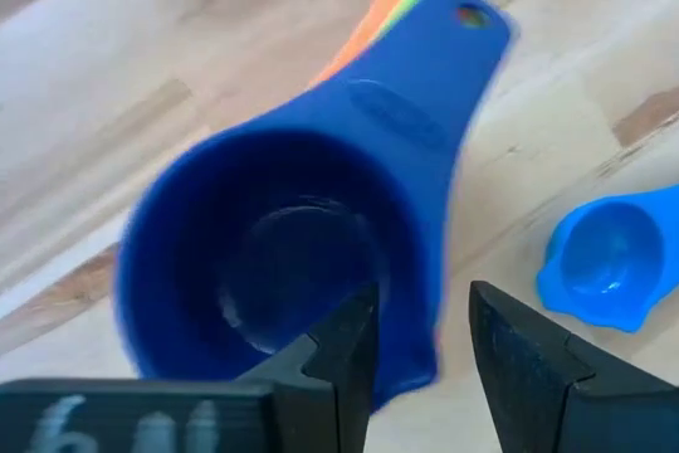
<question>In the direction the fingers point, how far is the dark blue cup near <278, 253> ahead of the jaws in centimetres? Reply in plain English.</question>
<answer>Counting only the direction the gripper points, the dark blue cup near <278, 253> is ahead of the jaw tips by 3.9 centimeters.</answer>
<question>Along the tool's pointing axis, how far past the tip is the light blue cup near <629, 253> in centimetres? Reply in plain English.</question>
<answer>The along-axis distance from the fingertips to the light blue cup near <629, 253> works out to 6.7 centimeters.</answer>
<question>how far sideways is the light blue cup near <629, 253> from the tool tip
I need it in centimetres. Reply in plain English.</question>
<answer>To line the gripper up with the light blue cup near <629, 253>, it needs to move 9.3 centimeters to the right.</answer>
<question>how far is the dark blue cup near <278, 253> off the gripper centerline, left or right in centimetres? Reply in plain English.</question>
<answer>The lateral shift required before the jaws line up with the dark blue cup near <278, 253> is 5.2 centimeters to the left.</answer>
